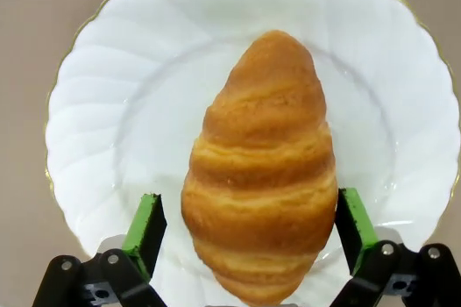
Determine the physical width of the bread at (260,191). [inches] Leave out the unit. 2.4
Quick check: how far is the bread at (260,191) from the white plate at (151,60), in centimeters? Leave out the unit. 7.3
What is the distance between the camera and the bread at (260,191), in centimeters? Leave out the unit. 11.6
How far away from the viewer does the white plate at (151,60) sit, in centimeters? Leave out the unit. 13.6
